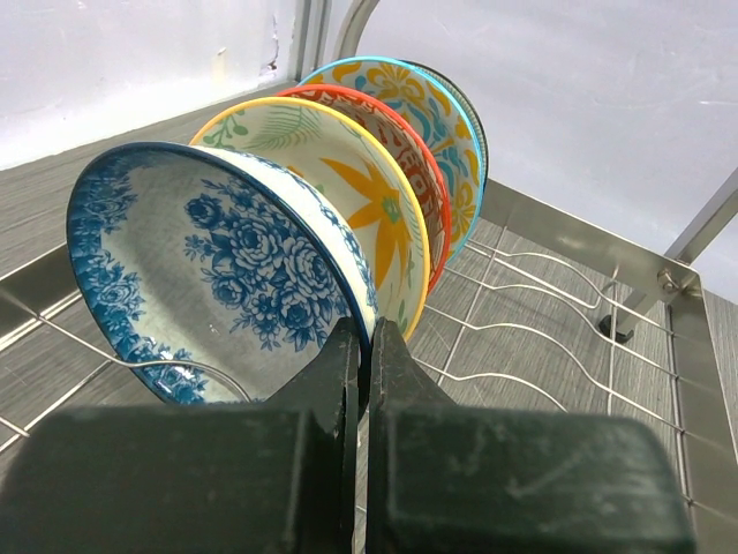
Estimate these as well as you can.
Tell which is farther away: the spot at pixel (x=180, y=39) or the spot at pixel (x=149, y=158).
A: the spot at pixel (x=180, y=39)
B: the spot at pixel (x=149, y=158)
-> A
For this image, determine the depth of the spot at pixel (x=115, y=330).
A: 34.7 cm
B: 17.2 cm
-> B
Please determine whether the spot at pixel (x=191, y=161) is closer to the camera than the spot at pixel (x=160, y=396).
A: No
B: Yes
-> B
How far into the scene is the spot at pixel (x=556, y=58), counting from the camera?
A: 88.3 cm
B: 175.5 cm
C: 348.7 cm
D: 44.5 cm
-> D
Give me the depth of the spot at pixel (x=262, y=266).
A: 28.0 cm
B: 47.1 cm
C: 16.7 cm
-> C
